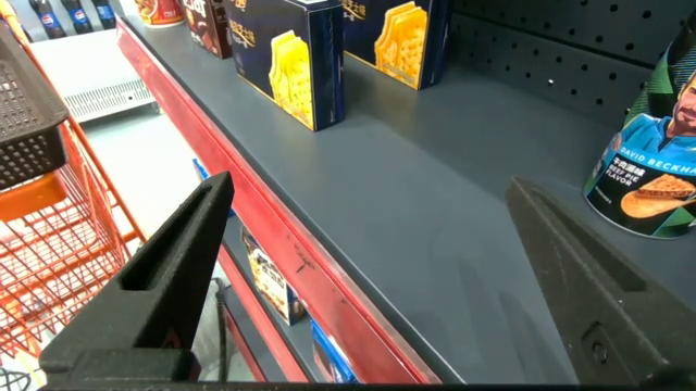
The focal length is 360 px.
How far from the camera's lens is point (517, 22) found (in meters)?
0.34

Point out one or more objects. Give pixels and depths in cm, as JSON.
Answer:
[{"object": "grey shelf", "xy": [436, 255], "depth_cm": 21.1}]

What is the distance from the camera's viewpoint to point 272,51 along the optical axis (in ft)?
0.99

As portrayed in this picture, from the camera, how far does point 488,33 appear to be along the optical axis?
36.1 cm

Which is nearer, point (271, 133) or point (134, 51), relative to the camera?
point (271, 133)

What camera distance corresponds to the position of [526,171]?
262mm

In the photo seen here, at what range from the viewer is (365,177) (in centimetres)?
26.6

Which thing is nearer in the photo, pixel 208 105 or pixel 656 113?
pixel 656 113

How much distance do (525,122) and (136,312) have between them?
1.059 feet

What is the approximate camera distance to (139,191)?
140.0cm

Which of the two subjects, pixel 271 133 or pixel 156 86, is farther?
pixel 156 86

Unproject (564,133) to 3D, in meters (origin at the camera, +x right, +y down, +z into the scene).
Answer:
(0.182, -0.052, 0.294)

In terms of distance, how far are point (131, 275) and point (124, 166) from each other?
1.69 m

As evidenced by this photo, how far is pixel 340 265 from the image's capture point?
0.21m

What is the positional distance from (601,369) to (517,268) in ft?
0.43

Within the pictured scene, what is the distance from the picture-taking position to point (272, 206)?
9.86 inches

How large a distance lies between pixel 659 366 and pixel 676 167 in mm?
177

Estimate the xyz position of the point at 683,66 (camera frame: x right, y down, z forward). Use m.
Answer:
(0.166, -0.064, 0.174)
